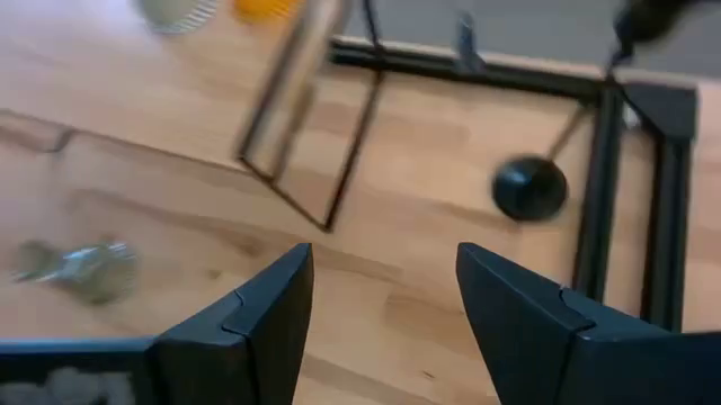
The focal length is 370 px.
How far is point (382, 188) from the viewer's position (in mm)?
383

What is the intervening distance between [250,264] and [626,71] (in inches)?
17.22

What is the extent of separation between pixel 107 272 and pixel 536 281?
0.47 m

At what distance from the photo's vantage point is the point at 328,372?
13.05 inches

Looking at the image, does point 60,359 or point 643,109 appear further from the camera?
point 643,109

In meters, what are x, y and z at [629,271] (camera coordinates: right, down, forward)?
(0.233, 0.060, 0.312)

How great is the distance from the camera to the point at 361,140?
0.41 metres

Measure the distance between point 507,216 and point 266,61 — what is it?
253mm

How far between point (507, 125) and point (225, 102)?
0.905ft

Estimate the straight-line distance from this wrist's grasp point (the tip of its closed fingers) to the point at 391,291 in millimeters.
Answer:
246

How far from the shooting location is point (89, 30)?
33.3 cm

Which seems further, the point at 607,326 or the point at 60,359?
the point at 607,326

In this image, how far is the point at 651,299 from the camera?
29.3cm

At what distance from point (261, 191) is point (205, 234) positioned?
78 millimetres

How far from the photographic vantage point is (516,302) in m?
0.07

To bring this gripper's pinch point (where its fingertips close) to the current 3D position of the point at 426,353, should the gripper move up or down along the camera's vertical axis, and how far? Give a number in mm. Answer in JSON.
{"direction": "down", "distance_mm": 115}

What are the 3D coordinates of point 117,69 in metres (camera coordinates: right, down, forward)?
(-0.205, -0.113, 0.308)

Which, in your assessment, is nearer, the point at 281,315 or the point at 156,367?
the point at 156,367

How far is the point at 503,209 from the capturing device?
0.35 metres

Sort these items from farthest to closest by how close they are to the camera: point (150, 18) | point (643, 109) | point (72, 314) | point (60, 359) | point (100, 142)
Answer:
point (100, 142)
point (72, 314)
point (643, 109)
point (150, 18)
point (60, 359)

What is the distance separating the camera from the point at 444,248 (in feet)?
1.15

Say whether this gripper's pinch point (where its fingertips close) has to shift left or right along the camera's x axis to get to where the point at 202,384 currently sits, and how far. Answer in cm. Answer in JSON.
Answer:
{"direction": "left", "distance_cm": 2.9}

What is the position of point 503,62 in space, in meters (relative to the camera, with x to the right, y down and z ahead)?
(0.154, -0.150, 0.391)

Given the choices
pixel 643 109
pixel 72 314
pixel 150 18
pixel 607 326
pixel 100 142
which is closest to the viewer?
pixel 607 326

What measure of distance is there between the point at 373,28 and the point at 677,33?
32.2cm

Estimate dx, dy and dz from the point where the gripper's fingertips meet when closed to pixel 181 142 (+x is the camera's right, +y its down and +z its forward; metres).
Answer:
(-0.139, -0.062, 0.157)

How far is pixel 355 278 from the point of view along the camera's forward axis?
356 millimetres
